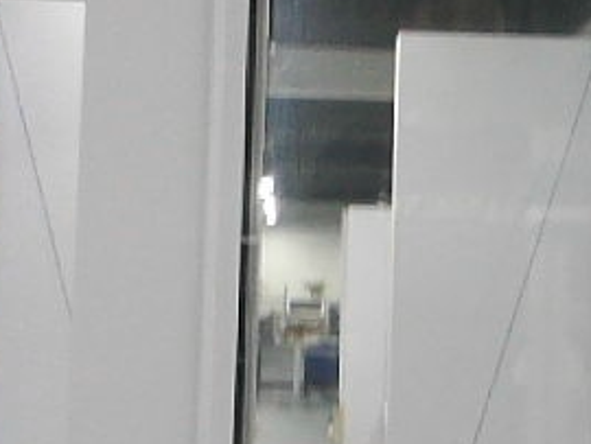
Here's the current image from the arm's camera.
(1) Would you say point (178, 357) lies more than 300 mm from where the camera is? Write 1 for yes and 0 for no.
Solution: 1
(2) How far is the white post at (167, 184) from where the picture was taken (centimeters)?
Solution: 47.1
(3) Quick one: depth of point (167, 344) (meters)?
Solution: 0.469
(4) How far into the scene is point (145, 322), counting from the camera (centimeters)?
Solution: 46.9
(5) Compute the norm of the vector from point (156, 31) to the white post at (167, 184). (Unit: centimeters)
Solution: 6.7
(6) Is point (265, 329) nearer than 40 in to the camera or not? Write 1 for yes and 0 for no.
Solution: 1
